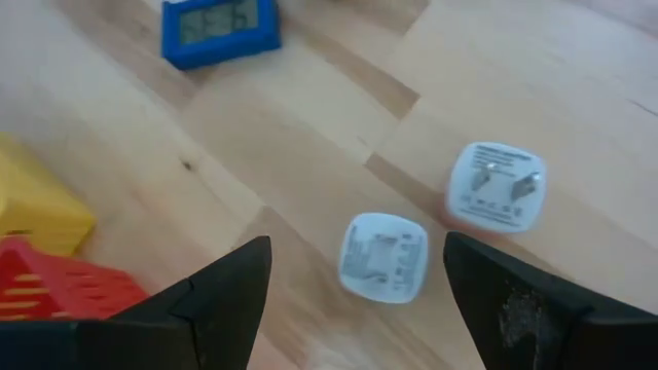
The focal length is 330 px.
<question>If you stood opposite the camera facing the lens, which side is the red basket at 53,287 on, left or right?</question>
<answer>Right.</answer>
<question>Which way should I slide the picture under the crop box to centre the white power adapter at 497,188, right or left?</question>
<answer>Left.</answer>
